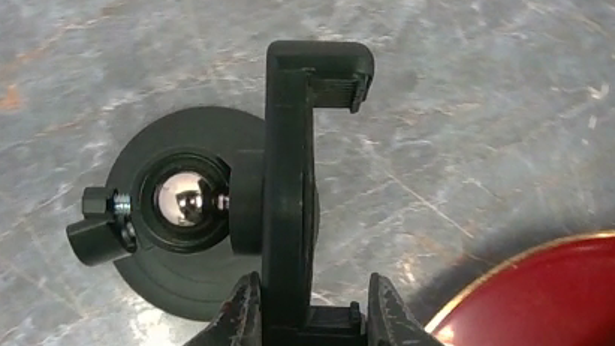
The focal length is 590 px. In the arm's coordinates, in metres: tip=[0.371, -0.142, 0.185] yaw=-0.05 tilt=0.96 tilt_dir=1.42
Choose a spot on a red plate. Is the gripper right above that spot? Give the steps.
Red plate: at (552, 312)
Where the gripper would land: (283, 271)
Error right in the image ≈ 0.154 m
Error up in the image ≈ -0.025 m
Image right, in the arm's axes = (cos(yaw), sin(yaw)) = (cos(-0.05), sin(-0.05)) = (0.999, -0.050)
Image up, in the arm's axes = (-sin(yaw), cos(yaw)) = (0.050, 0.999)
Move = error right * image right + error up * image up = 0.154 * (0.999, -0.050) + (-0.025) * (0.050, 0.999) = (0.153, -0.033) m
Goal = tip + move = (0.371, -0.142) + (0.153, -0.033) = (0.524, -0.175) m
Distance to move = sqrt(0.153^2 + (-0.033)^2) = 0.157 m
Lined up (within 0.02 m)? 0.157 >= 0.02, so no
